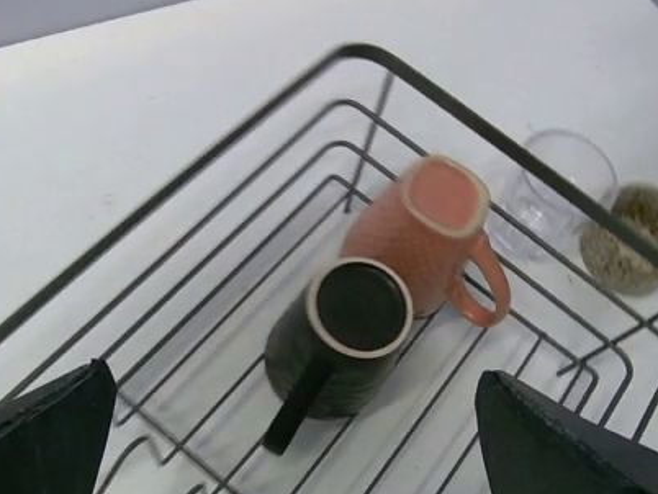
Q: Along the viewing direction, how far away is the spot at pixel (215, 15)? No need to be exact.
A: About 50 centimetres
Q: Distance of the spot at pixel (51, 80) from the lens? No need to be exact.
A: About 44 centimetres
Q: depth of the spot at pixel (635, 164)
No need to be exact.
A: About 51 centimetres
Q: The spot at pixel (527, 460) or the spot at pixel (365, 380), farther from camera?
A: The spot at pixel (365, 380)
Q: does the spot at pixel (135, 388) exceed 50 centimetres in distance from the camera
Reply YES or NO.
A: NO
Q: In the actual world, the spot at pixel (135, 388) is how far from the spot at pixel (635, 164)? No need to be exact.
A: About 41 centimetres
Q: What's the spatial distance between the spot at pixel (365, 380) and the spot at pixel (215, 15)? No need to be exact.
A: About 33 centimetres
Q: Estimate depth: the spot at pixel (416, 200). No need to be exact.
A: About 31 centimetres
